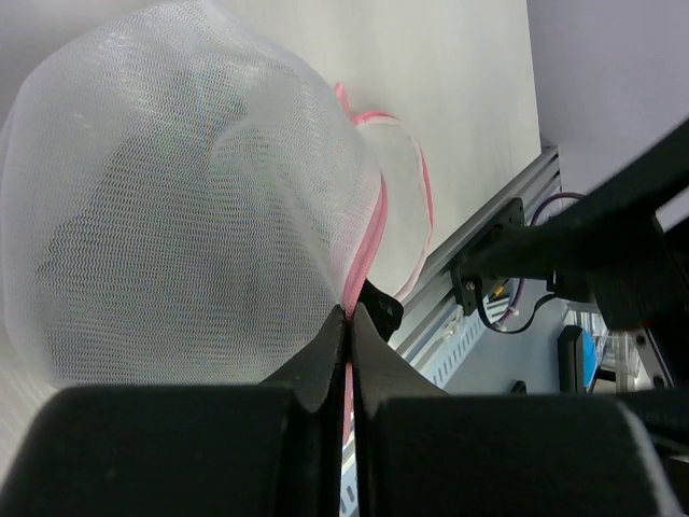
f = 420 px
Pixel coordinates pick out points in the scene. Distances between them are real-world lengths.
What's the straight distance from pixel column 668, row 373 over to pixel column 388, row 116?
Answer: 26.1 cm
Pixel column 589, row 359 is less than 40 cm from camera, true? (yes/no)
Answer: no
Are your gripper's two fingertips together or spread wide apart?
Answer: My two fingertips are together.
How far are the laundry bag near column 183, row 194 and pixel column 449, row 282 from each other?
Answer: 32.9 cm
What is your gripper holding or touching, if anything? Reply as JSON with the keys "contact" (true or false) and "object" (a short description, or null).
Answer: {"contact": true, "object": "pink edge trim of a white mesh bag"}
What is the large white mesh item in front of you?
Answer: It looks like a mesh laundry bag.
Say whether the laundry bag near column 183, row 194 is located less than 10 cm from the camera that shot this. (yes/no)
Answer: no
